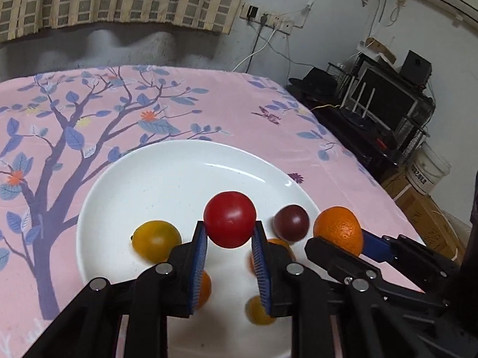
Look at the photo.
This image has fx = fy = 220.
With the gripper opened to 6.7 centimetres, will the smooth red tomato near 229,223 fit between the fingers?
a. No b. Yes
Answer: b. Yes
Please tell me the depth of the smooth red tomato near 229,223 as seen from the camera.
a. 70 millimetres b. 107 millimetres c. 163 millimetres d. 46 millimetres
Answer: b. 107 millimetres
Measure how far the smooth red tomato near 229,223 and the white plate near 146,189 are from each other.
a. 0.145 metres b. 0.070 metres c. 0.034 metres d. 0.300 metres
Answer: a. 0.145 metres
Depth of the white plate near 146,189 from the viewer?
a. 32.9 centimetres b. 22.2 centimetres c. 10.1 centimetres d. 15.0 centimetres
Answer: b. 22.2 centimetres
